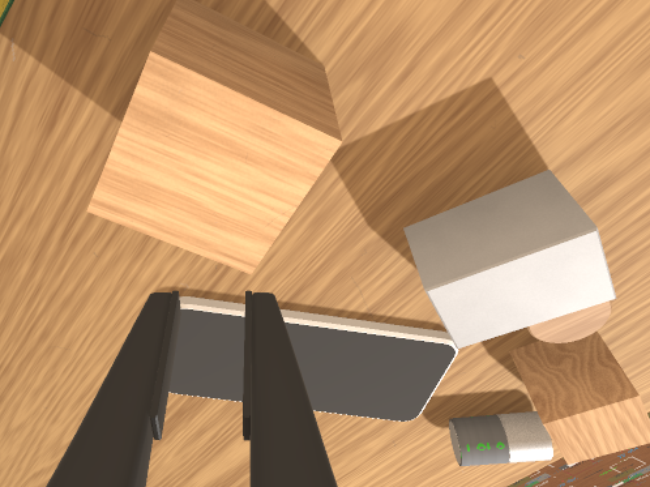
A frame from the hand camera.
Q: From this vantage point, how far off is the box at (510, 260)?
A: 19.7 cm
Q: What about the phone, within 10 cm of the jaw tips? (Y/N)
A: N
Q: How far is the box at (510, 260) laterally from where the fingertips are?
A: right 10.5 cm
Q: What is the distance that the fingertips are from the battery?
A: 26.0 cm
Q: So if I just push forward from here, do I pass within 3 cm of the block at (218, 139)? (Y/N)
A: Y
Q: Tell me whether the jaws would still fall short of the cube at (584, 397) once pushed 10 cm along their axis. (Y/N)
A: N
Q: Does the cube at (584, 397) appear on the left or right relative to the tool tip?
A: right
